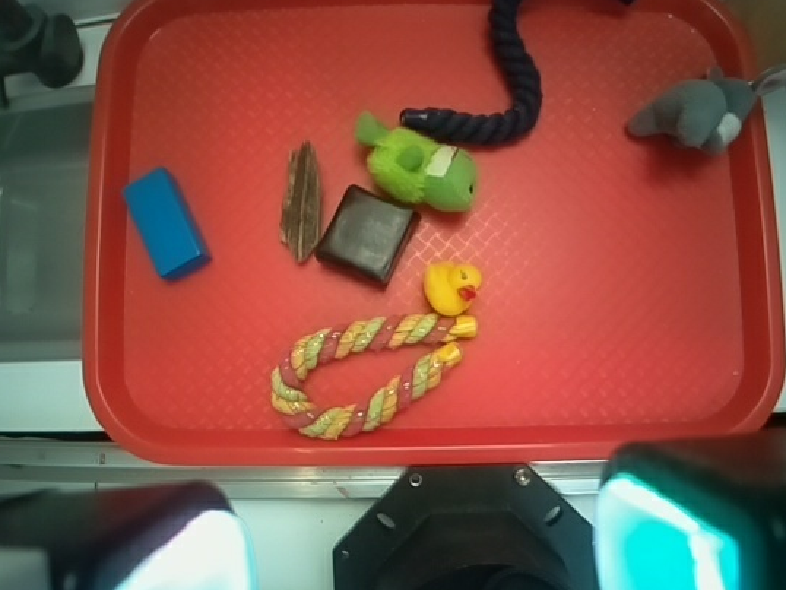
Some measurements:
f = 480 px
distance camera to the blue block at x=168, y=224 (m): 0.269
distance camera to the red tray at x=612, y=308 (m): 0.281
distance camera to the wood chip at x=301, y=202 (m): 0.278
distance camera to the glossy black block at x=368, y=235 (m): 0.264
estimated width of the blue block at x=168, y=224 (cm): 3.2
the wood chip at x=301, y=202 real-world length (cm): 6.9
